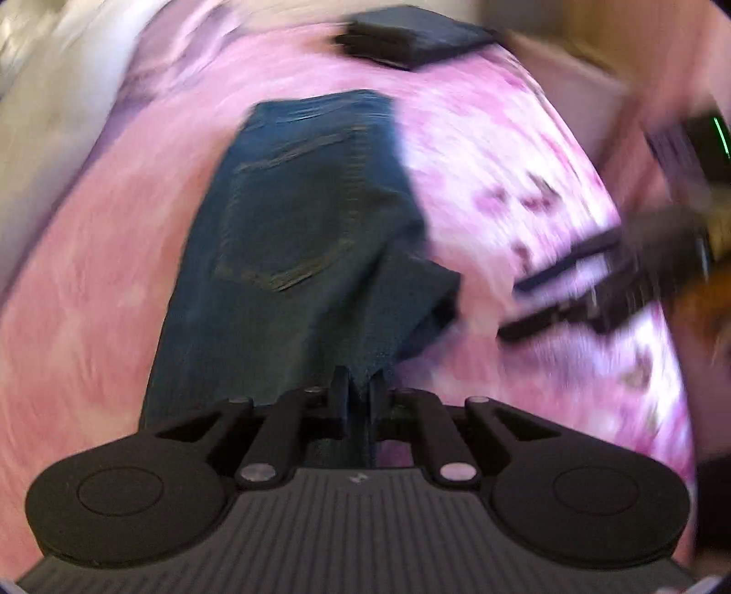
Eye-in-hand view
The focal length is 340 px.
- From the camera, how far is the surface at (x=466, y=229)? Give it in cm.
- I'd say 29.0 centimeters.
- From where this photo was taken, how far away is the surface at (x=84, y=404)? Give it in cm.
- 21.8 centimeters.
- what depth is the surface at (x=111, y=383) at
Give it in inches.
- It's roughly 9.1 inches from the lens.
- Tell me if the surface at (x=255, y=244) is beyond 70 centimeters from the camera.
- no
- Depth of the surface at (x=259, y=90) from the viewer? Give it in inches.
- 18.9 inches, roughly.
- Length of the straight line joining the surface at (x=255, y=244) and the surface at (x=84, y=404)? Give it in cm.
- Looks like 21.8 centimeters.
